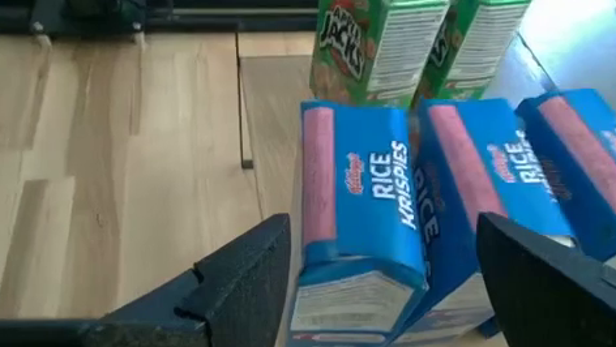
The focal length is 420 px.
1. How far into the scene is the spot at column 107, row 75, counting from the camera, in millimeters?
Approximately 525 millimeters.
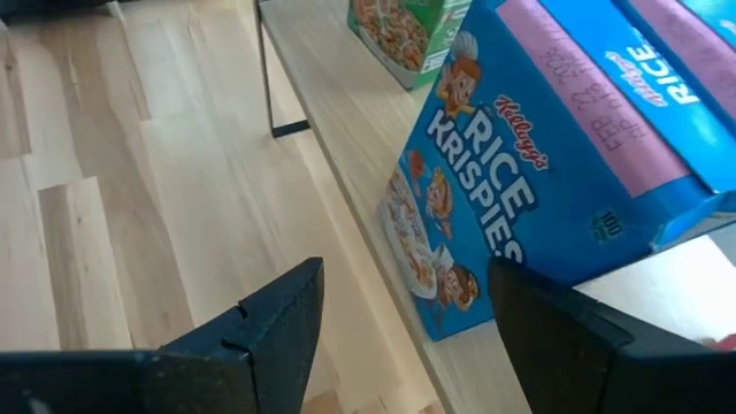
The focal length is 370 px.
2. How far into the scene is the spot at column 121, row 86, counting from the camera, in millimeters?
Approximately 376 millimeters.
